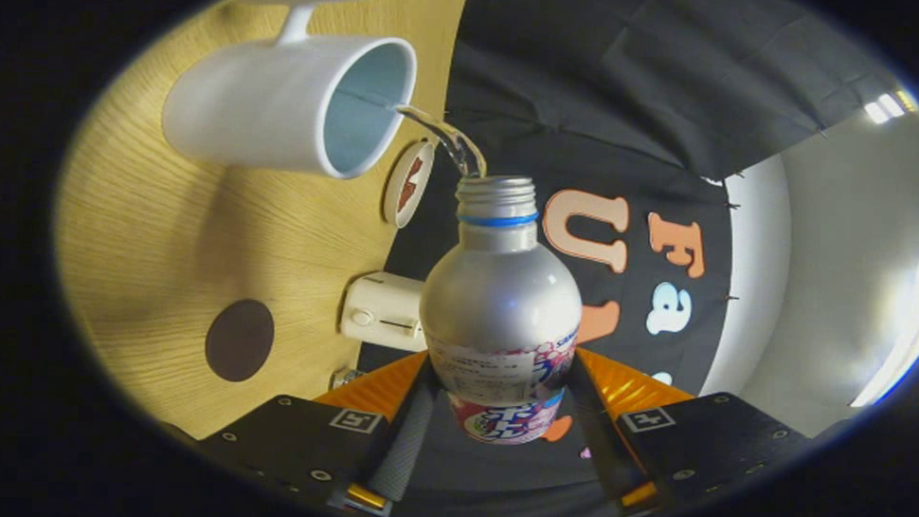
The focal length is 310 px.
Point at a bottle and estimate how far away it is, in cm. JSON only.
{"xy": [501, 305], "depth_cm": 10.1}
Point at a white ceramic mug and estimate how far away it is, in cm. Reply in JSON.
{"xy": [282, 104], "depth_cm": 8.4}
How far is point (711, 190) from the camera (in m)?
1.011
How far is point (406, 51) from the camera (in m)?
0.110
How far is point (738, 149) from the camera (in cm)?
82.5
